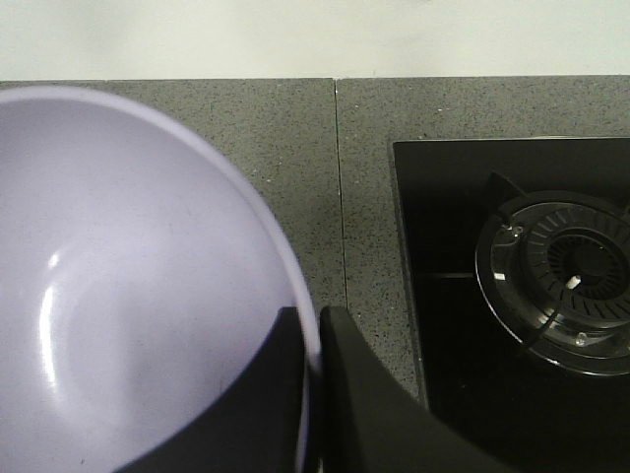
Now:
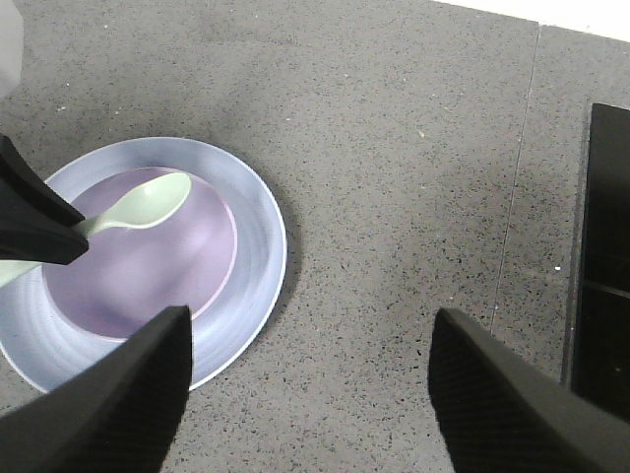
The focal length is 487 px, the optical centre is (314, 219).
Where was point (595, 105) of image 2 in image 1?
[395, 145]
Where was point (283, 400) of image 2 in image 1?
out of view
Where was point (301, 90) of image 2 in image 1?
hidden
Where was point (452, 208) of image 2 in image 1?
hidden
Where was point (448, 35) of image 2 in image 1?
[256, 110]
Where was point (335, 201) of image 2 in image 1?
hidden
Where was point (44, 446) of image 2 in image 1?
on the gripper
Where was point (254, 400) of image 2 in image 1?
out of view
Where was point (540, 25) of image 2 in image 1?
[335, 80]
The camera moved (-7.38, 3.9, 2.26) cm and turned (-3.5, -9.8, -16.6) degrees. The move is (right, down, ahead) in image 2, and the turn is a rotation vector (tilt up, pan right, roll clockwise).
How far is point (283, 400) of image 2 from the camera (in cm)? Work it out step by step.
Same point in image 1: out of view, so can't triangulate
Depth by eye ≈ 34.6 cm
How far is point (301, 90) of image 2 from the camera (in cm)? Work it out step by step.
Same point in image 1: hidden, so can't triangulate
Depth by eye ≈ 49.8 cm
